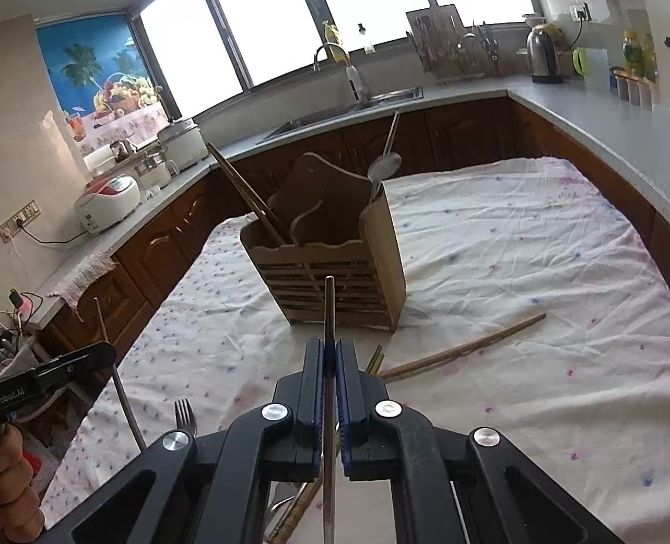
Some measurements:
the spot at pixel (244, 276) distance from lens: 21.2 inches.
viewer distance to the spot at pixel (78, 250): 45.3 inches.
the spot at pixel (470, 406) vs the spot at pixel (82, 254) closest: The spot at pixel (470, 406).
